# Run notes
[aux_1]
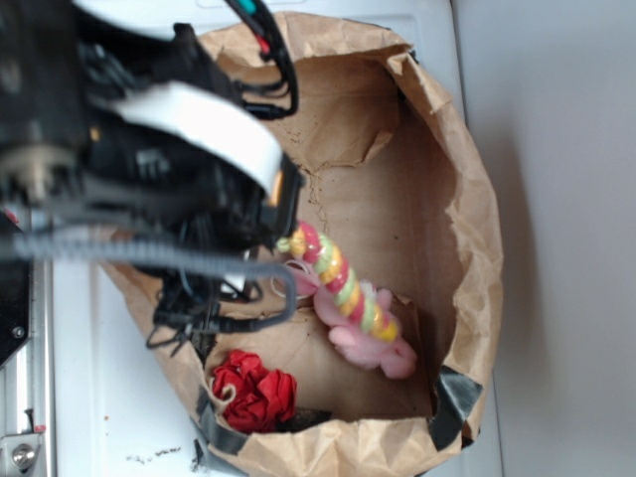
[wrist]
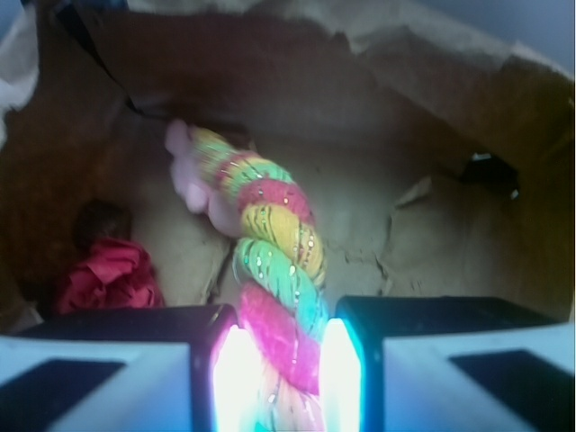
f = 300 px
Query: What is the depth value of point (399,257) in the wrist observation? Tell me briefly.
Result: It's roughly 215 mm from the lens.
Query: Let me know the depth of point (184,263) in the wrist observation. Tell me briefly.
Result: Its depth is about 211 mm.
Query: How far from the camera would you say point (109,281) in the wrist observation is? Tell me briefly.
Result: 162 mm or so.
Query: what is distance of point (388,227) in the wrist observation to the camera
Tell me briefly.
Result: Somewhere near 220 mm.
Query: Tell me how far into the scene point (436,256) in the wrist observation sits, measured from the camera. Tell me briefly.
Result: Around 215 mm.
